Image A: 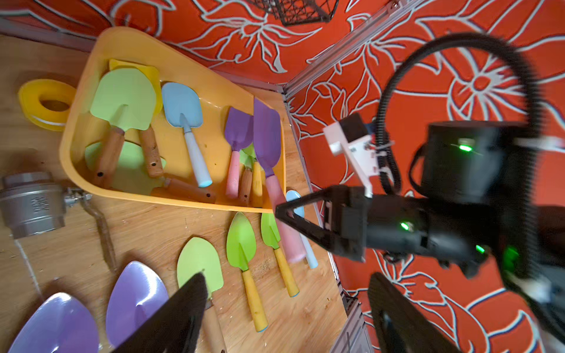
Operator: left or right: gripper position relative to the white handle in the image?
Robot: right
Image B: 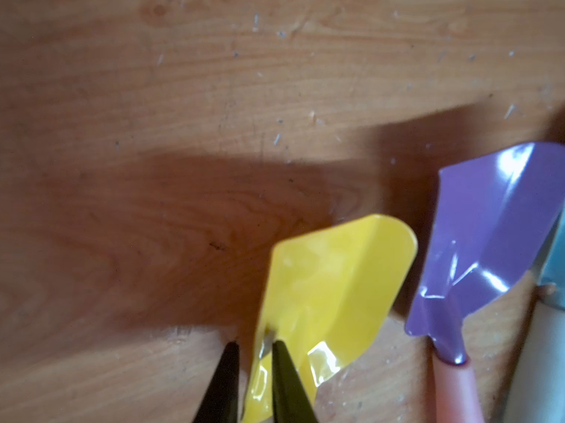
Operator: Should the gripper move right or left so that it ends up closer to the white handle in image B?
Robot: right
